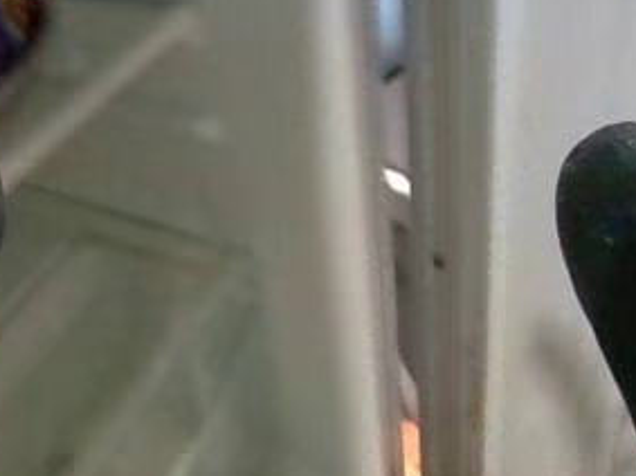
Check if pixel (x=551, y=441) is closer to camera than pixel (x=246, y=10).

Nope.

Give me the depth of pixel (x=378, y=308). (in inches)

22.0

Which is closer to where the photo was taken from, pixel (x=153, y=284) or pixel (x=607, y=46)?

pixel (x=607, y=46)

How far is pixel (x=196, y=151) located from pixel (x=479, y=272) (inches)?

6.9

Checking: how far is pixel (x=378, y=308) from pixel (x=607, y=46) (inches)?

8.6

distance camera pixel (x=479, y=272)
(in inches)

21.1

